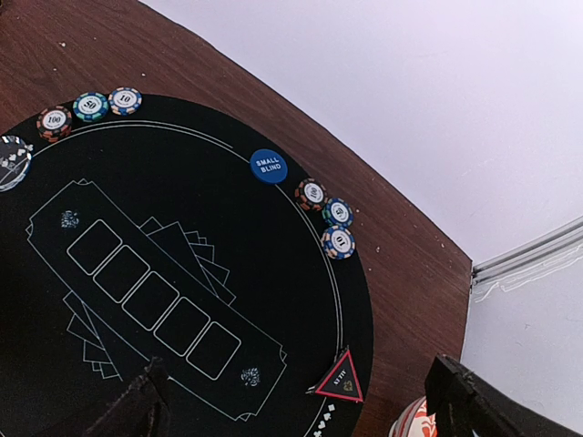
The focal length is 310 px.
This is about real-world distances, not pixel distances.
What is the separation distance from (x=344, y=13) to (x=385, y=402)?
0.480 m

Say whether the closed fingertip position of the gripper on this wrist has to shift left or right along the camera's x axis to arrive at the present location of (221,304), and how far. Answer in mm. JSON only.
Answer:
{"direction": "left", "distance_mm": 70}

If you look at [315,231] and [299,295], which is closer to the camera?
[299,295]

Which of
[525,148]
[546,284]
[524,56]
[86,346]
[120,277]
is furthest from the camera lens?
[546,284]

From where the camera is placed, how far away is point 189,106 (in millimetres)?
351

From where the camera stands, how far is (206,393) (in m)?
0.229

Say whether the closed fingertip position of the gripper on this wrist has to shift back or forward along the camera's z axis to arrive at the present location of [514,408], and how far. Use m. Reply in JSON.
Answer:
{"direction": "back", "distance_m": 0.040}

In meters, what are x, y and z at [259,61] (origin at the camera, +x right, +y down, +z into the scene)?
(-0.056, -0.234, 0.427)

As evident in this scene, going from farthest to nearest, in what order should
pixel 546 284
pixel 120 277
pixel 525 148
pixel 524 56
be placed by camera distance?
pixel 546 284, pixel 525 148, pixel 524 56, pixel 120 277

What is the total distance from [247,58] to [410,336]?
1.518 ft

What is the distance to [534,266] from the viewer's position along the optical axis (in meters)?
0.442

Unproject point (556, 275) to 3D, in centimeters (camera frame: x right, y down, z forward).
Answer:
(44.6, 10.2, 39.2)

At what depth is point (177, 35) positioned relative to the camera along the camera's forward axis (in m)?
0.400

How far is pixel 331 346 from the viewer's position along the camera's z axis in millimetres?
307

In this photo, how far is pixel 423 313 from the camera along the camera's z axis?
396 mm

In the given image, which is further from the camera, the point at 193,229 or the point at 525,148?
the point at 525,148

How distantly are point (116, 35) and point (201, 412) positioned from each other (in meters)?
0.484

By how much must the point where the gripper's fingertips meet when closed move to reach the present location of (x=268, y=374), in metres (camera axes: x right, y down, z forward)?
(-0.028, 0.094, 0.171)

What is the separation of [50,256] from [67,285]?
3.1 centimetres

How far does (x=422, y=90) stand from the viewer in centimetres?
36.7

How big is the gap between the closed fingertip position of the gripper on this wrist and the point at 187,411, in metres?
0.189

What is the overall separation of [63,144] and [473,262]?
2.221 feet

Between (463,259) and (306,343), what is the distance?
1.190 feet

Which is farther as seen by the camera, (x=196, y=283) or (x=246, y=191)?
(x=246, y=191)

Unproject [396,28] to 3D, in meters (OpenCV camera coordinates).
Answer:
(0.125, -0.232, 0.321)

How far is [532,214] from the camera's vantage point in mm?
412

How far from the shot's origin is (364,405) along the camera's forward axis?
0.294m
